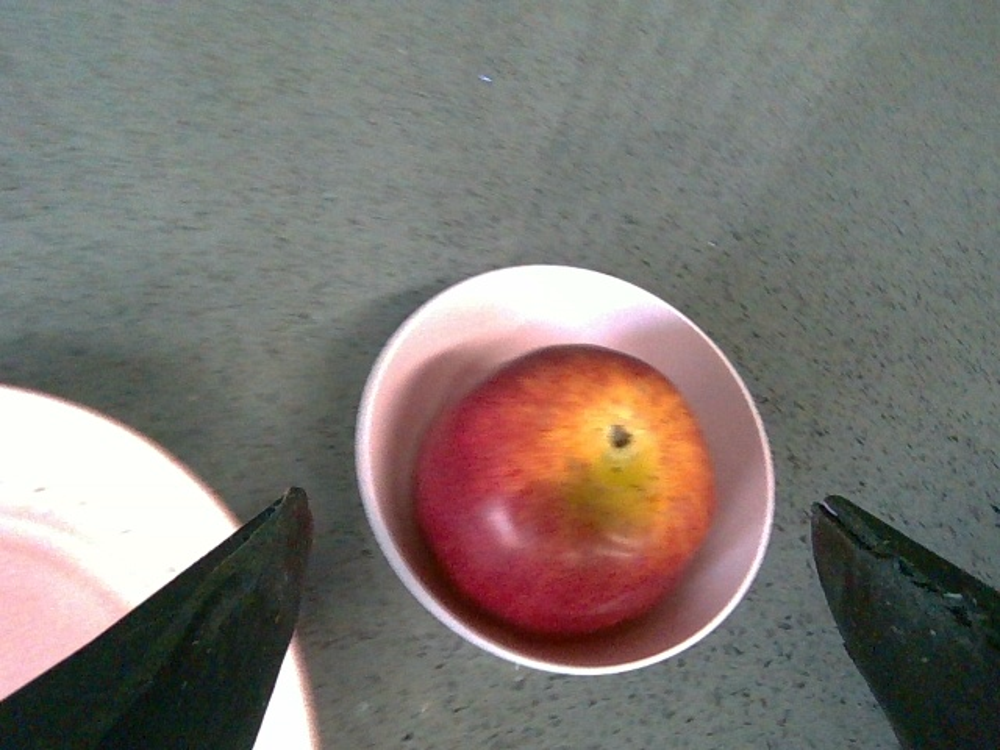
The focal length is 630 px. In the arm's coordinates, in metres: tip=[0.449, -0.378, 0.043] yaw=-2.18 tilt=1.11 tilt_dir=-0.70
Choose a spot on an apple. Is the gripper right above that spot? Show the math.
Apple: at (563, 486)
Going straight down, the gripper lands at: (488, 599)
Error right in the image: about 0.012 m
Error up in the image: about 0.019 m
Image right, in the arm's axes = (cos(yaw), sin(yaw)) = (cos(-2.18), sin(-2.18)) = (-0.572, -0.820)
Image up, in the arm's axes = (-sin(yaw), cos(yaw)) = (0.820, -0.572)
Move = error right * image right + error up * image up = 0.012 * (-0.572, -0.820) + 0.019 * (0.820, -0.572) = (0.009, -0.021) m
Target = tip + move = (0.449, -0.378) + (0.009, -0.021) = (0.458, -0.399) m
Distance to move = sqrt(0.009^2 + (-0.021)^2) = 0.023 m
Lined up (within 0.02 m)? 0.023 >= 0.02, so no
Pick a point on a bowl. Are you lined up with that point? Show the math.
Bowl: at (430, 367)
Going straight down, the gripper lands at: (488, 599)
Error right in the image: about -0.017 m
Error up in the image: about 0.068 m
Image right, in the arm's axes = (cos(yaw), sin(yaw)) = (cos(-2.18), sin(-2.18)) = (-0.572, -0.820)
Image up, in the arm's axes = (-sin(yaw), cos(yaw)) = (0.820, -0.572)
Move = error right * image right + error up * image up = -0.017 * (-0.572, -0.820) + 0.068 * (0.820, -0.572) = (0.065, -0.025) m
Target = tip + move = (0.449, -0.378) + (0.065, -0.025) = (0.514, -0.403) m
Distance to move = sqrt(0.065^2 + (-0.025)^2) = 0.070 m
Lined up (within 0.02 m)? 0.070 >= 0.02, so no
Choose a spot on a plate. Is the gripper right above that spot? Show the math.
Plate: at (47, 507)
Going straight down, the gripper lands at: (488, 599)
Error right in the image: about -0.119 m
Error up in the image: about 0.027 m
Image right, in the arm's axes = (cos(yaw), sin(yaw)) = (cos(-2.18), sin(-2.18)) = (-0.572, -0.820)
Image up, in the arm's axes = (-sin(yaw), cos(yaw)) = (0.820, -0.572)
Move = error right * image right + error up * image up = -0.119 * (-0.572, -0.820) + 0.027 * (0.820, -0.572) = (0.090, 0.082) m
Target = tip + move = (0.449, -0.378) + (0.090, 0.082) = (0.539, -0.296) m
Distance to move = sqrt(0.090^2 + 0.082^2) = 0.122 m
Lined up (within 0.02 m)? 0.122 >= 0.02, so no
